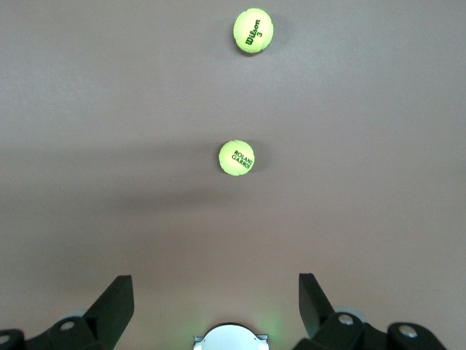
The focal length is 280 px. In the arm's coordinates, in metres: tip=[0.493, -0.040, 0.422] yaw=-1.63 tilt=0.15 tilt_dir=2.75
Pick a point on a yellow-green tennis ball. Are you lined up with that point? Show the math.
Yellow-green tennis ball: at (237, 153)
Where the gripper would land: (236, 156)
Gap right in the picture: about 0.001 m
Gap up in the picture: about 0.005 m
Picture right, in the arm's axes = (cos(yaw), sin(yaw)) = (cos(-1.63), sin(-1.63)) = (-0.059, -0.998)
Picture up, in the arm's axes = (-sin(yaw), cos(yaw)) = (0.998, -0.059)
Move = gap right * picture right + gap up * picture up = 0.001 * (-0.059, -0.998) + 0.005 * (0.998, -0.059) = (0.005, -0.001) m
New position = tip + move = (0.493, -0.040) + (0.005, -0.001) = (0.498, -0.041) m
Length of the move = sqrt(0.005^2 + (-0.001)^2) = 0.005 m
Lined up (within 0.02 m)? 0.005 < 0.02, so yes
